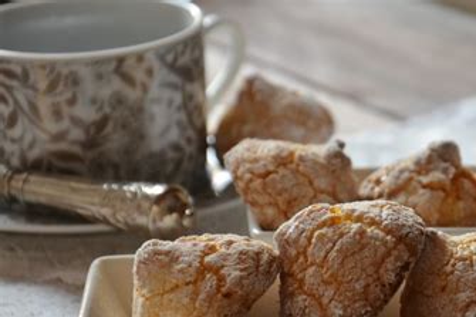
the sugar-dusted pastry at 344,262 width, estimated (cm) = 5.5
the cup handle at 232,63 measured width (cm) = 2.3
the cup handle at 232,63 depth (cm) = 92.5
